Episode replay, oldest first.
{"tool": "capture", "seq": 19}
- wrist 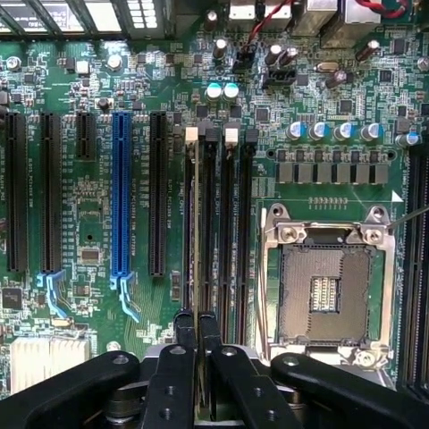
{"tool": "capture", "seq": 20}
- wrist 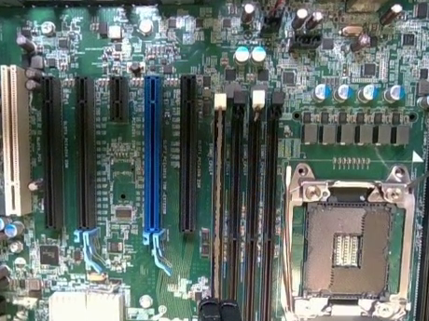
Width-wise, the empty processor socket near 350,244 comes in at 2 inches.
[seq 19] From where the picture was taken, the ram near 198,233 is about 8 inches away.
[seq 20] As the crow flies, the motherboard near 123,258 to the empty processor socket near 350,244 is 5 inches.
